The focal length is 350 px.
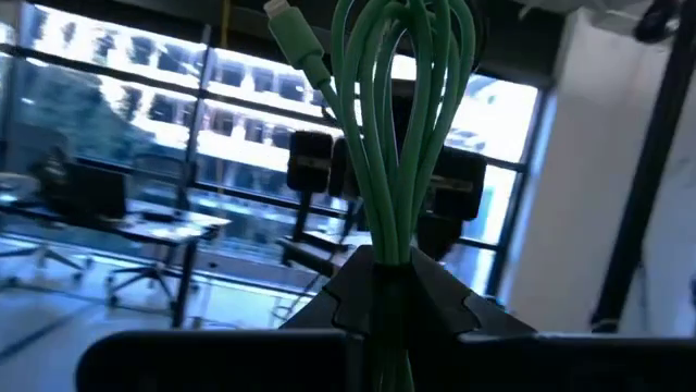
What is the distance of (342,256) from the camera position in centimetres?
125.8

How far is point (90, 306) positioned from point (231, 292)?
103.0 centimetres

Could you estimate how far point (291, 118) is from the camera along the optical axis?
3.399m

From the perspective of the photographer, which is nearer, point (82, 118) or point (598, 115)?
point (598, 115)

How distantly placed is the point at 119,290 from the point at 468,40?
3.355m

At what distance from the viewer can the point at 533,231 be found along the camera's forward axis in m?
3.106

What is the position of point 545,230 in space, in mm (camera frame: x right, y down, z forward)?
(1712, 270, 3086)

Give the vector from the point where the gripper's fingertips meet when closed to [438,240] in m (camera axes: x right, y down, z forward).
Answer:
(0.070, 0.018, 0.211)

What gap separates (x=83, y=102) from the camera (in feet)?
10.604

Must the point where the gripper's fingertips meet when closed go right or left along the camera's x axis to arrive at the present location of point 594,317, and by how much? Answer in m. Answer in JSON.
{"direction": "right", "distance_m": 0.457}

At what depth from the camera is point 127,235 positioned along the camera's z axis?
1718 millimetres

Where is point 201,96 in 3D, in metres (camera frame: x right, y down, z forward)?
(-1.419, -0.979, 3.325)

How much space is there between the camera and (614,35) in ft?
9.316

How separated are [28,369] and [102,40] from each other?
9.235 ft

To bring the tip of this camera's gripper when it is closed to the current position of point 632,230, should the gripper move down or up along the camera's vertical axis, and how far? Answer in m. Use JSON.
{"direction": "down", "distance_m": 0.037}

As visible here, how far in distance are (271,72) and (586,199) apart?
120.39 inches

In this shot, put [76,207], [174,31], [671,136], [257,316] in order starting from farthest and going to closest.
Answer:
1. [174,31]
2. [257,316]
3. [76,207]
4. [671,136]

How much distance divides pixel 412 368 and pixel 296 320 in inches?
1.47

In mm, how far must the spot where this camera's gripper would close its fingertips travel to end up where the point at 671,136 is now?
788

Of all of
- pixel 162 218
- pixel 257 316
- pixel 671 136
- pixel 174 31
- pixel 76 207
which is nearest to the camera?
pixel 671 136

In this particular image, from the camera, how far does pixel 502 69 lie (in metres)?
3.203

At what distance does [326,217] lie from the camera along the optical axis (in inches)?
129.32

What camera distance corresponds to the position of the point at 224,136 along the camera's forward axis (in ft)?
11.108

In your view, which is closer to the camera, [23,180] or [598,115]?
[23,180]

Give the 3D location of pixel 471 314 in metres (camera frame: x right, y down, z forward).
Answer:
(0.022, 0.021, 0.065)

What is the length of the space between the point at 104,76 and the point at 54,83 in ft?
1.456

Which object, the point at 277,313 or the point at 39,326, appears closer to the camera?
the point at 39,326
